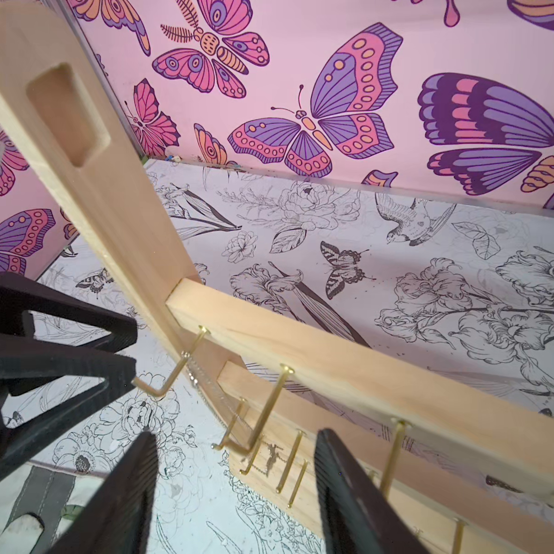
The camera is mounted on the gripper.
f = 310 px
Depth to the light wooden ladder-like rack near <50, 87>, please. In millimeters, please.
The camera is separated from the light wooden ladder-like rack by 97 millimetres.

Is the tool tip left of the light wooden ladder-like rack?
no

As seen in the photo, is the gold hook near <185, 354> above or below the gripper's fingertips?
In the photo, the gold hook near <185, 354> is above the gripper's fingertips.

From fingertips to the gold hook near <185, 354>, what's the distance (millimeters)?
Measured from the fingertips, the gold hook near <185, 354> is 78 millimetres away.

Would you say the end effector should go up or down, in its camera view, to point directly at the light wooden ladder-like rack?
To point straight at the light wooden ladder-like rack, the robot's hand shifts in its camera picture up.

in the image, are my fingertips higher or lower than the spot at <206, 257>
The fingertips are lower in the image.

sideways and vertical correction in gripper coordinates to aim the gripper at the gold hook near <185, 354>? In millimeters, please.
In gripper coordinates, pointing the fingers straight at the gold hook near <185, 354> calls for a shift of 28 millimetres to the left and 24 millimetres down.

